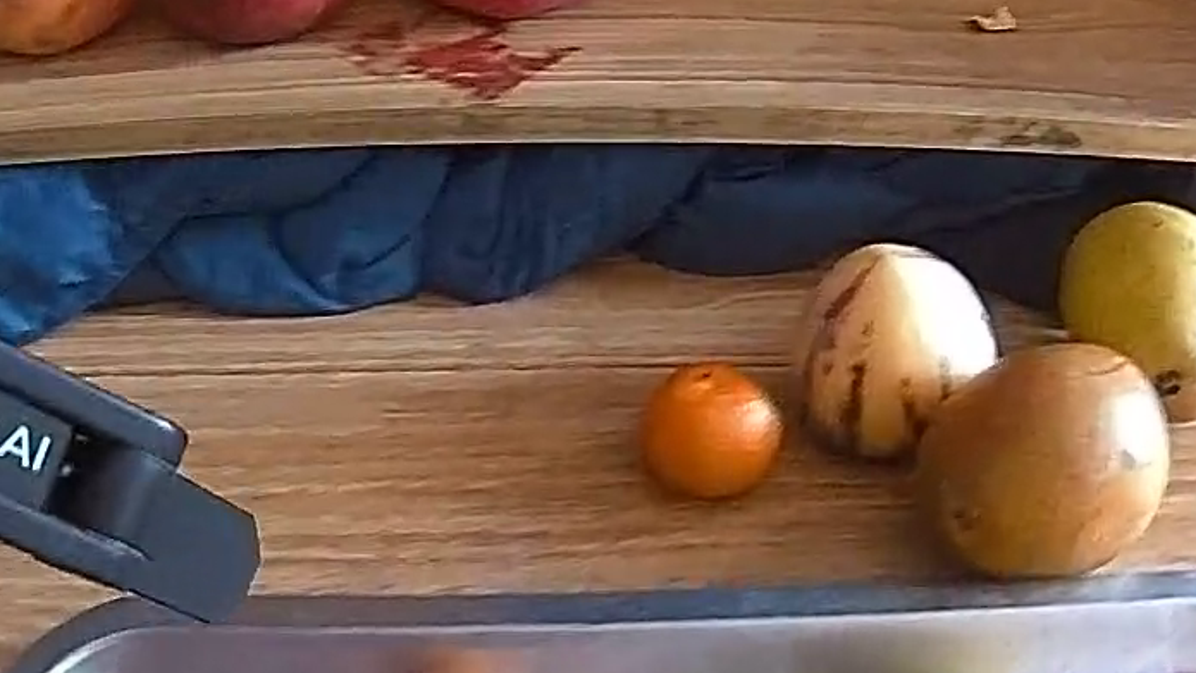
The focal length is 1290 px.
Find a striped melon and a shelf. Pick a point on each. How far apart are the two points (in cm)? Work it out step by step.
Striped melon: pixel (892, 348), depth ≈ 30.6 cm
Shelf: pixel (850, 49), depth ≈ 36.6 cm
Difference across the image ≈ 9.5 cm
Depth difference = 36.6 − 30.6 = 6.0 cm
Straight-line distance = √(difference across the image² + depth difference²) = √(9.5² + 6.0²) = 11.2 cm
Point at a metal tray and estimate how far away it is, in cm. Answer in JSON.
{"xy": [678, 641], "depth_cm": 27.0}
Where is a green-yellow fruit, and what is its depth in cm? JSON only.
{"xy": [1157, 302], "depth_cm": 32.2}
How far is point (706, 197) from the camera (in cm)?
37.8
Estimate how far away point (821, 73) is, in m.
0.35
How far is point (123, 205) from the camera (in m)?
0.34
